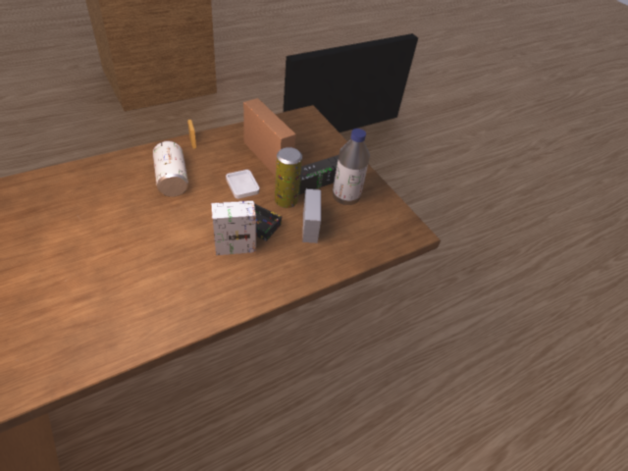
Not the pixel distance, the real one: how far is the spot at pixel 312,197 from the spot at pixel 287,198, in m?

0.071

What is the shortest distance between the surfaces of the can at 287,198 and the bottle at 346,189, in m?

0.084

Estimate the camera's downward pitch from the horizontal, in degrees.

47

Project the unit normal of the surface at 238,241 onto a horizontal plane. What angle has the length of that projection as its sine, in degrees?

90

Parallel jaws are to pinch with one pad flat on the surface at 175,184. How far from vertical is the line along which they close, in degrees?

90

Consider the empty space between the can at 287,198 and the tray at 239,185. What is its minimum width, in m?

0.040

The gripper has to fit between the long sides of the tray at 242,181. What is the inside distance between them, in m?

0.052

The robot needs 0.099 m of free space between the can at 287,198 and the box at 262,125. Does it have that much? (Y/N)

N

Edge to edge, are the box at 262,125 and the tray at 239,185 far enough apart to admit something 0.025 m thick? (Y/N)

Y

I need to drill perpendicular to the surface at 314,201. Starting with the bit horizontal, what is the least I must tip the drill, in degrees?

90

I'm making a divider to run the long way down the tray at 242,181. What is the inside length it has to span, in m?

0.069

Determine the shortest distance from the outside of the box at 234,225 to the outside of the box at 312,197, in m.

0.100

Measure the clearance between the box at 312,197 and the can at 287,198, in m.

0.024

